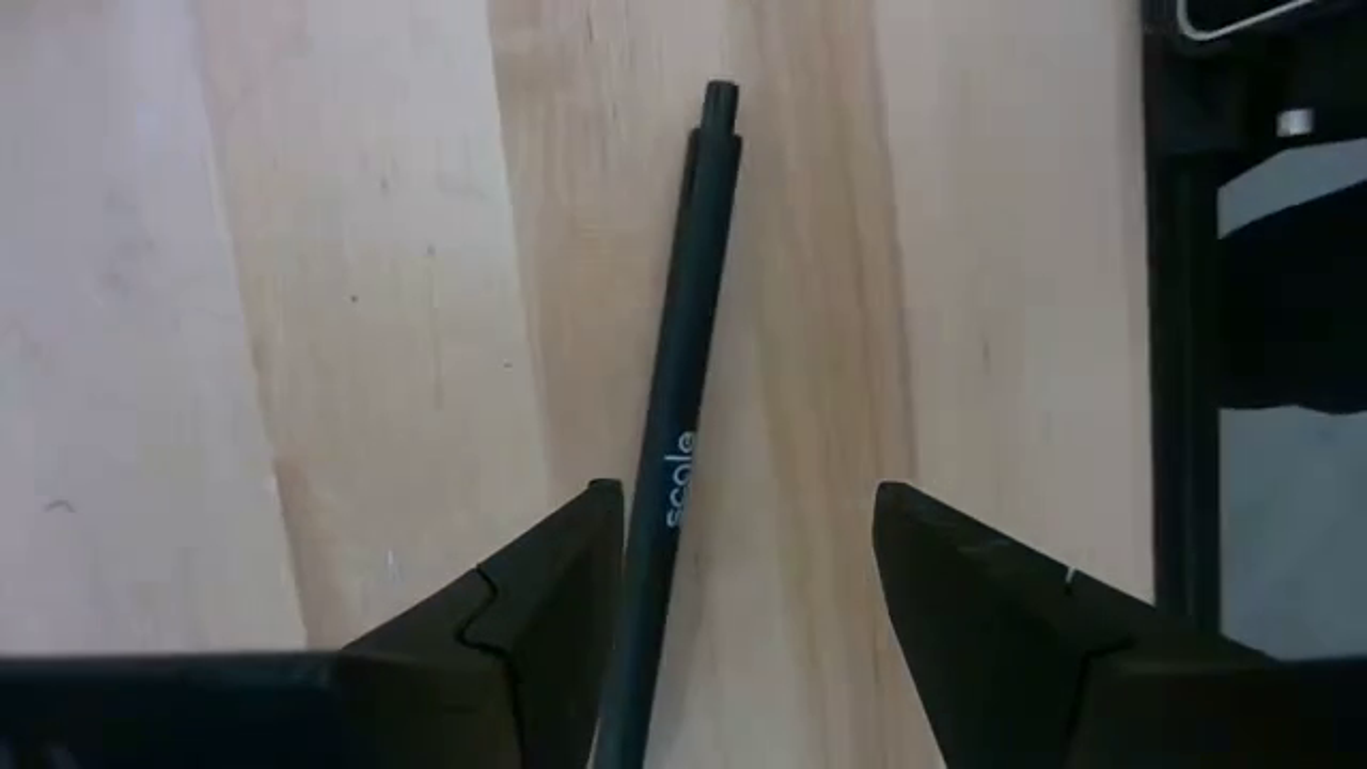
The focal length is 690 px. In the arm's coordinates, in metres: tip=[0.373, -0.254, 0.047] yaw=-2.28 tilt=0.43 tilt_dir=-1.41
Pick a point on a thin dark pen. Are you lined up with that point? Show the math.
Thin dark pen: pixel (680, 385)
Going straight down, the gripper lands at: (695, 482)
Error right in the picture ≈ -0.003 m
Error up in the picture ≈ 0.019 m
Picture right, in the arm's axes = (cos(yaw), sin(yaw)) = (cos(-2.28), sin(-2.28)) = (-0.651, -0.759)
Picture up, in the arm's axes = (-sin(yaw), cos(yaw)) = (0.759, -0.651)
Move = error right × picture right + error up × picture up = -0.003 × (-0.651, -0.759) + 0.019 × (0.759, -0.651) = (0.016, -0.010) m
Target = tip + move = (0.373, -0.254) + (0.016, -0.010) = (0.389, -0.264) m
Length of the move = √(0.016² + (-0.010)²) = 0.019 m
Lined up (within 0.02 m)? 0.019 < 0.02, so yes
